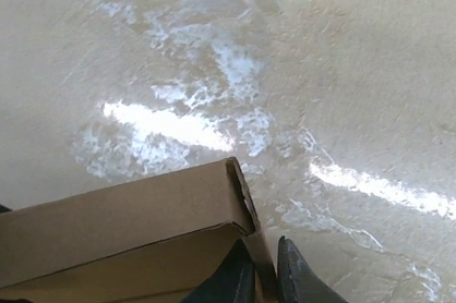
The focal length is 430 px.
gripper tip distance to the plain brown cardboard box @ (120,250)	2.2 in
